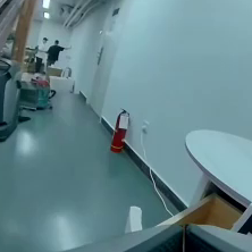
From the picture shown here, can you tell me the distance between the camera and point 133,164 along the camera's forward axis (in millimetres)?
1843

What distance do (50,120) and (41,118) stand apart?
140 millimetres

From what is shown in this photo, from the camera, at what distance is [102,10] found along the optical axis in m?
3.85

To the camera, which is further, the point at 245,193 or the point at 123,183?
the point at 123,183

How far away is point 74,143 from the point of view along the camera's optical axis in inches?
80.88

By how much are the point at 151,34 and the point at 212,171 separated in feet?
6.05

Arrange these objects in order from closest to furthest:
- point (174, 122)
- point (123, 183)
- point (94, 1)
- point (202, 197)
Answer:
point (202, 197) → point (174, 122) → point (123, 183) → point (94, 1)

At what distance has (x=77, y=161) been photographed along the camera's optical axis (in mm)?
1714

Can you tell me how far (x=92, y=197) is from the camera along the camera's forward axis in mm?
1271

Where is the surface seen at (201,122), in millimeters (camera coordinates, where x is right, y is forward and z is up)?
(499, 1077, 33)

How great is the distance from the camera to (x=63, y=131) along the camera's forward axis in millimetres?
2317

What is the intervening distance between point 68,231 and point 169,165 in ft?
2.85

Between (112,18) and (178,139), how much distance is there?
9.326 ft

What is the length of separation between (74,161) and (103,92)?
1.52 metres

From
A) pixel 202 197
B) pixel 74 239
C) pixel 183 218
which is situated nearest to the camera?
pixel 183 218

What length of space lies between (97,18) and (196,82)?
409.4cm

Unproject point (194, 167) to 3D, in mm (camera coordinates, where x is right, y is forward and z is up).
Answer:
(465, 1100, -289)

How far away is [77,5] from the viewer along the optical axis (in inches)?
173.26

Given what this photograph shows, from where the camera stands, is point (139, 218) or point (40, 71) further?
point (40, 71)

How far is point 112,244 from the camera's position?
0.256 feet

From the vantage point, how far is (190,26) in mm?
1244

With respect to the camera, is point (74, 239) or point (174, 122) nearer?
point (74, 239)

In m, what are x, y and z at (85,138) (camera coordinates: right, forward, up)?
(-0.515, 2.270, -0.147)
